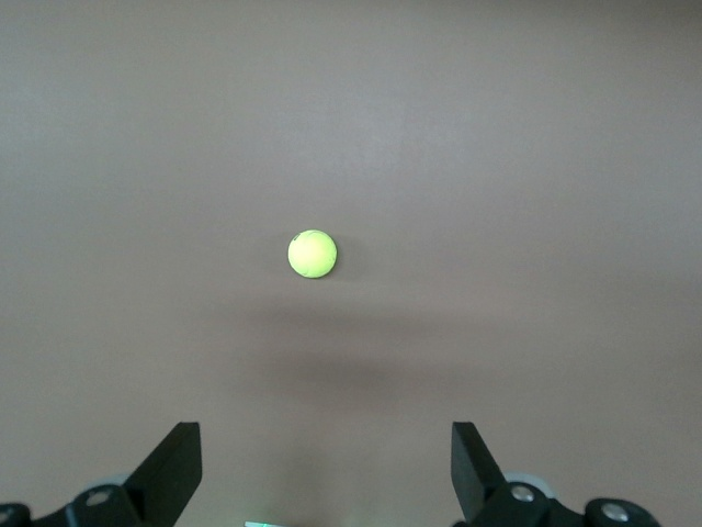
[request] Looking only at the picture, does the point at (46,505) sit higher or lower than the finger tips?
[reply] Lower
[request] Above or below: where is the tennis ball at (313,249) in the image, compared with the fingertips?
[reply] Above
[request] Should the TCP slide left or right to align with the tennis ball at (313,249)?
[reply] Left
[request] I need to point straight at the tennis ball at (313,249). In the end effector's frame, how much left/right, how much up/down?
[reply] 45 mm to the left, then 51 mm up
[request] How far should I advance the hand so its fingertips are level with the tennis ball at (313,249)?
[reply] 405 mm
